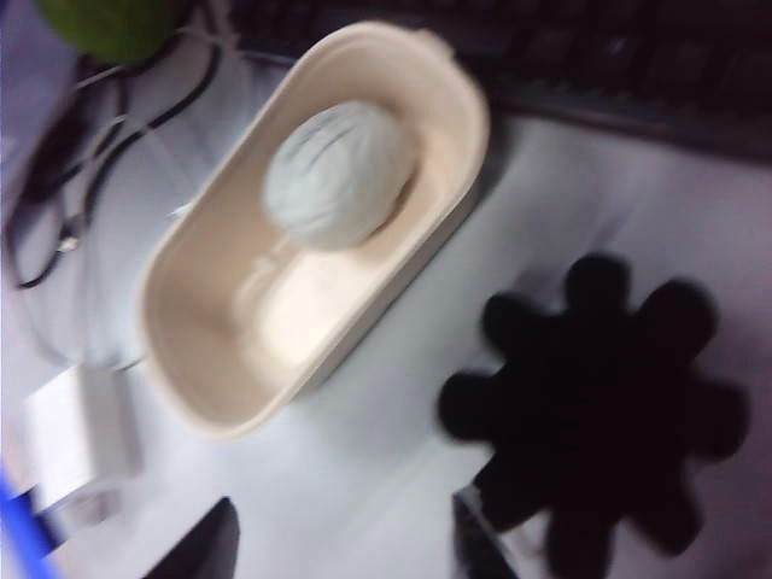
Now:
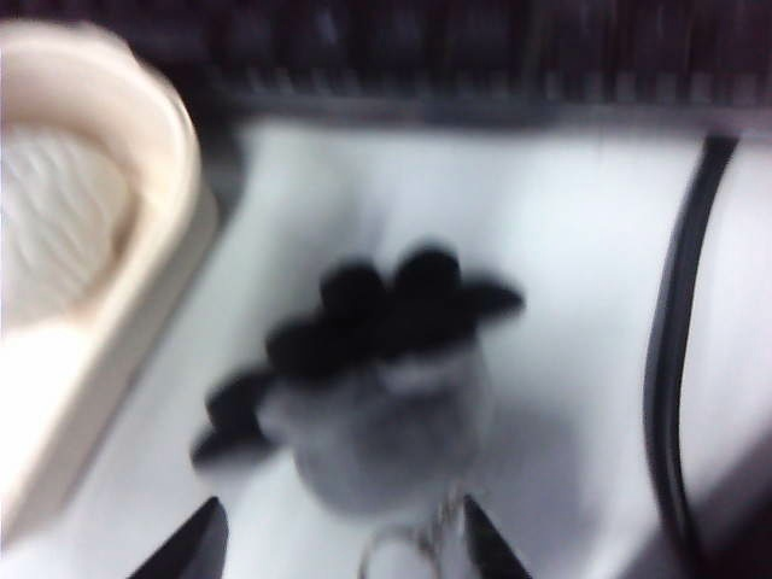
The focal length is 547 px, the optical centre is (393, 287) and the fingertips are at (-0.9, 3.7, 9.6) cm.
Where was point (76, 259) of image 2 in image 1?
[374, 209]
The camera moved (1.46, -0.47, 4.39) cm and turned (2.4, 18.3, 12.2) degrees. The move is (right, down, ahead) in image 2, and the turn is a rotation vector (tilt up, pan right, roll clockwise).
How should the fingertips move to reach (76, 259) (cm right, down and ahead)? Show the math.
Same point in image 1: (374, 209)
Lens distortion: small
With the camera's turn undone = (374, 209) rotated by (-2.4, -18.3, -12.2) degrees = (177, 253)
Parallax in x = 177 - 76 = 101 px
Pixels from centre = 177 - 393 = -216 px
Depth = (focal length * move right - pixels from centre * move ahead) / parallax = (547 * 1.46 - (-216) * 4.39) / 101 = (798.62 - (-948.24)) / 101 = 1746.86 / 101 = 17.3 cm
Right of the camera = (x - centre x) * depth / focal length = (76 - 393) * 17.3 / 547 = -10.0 cm
Down from the camera = (y - centre y) * depth / focal length = (259 - 287) * 17.3 / 547 = -0.9 cm
From the fingertips = (right, down, depth) - fingertips = (-10.0, -0.9, 17.3) - (-0.9, 3.7, 9.6) = (-9.1, -4.6, 7.7) cm
Between the fingers? no
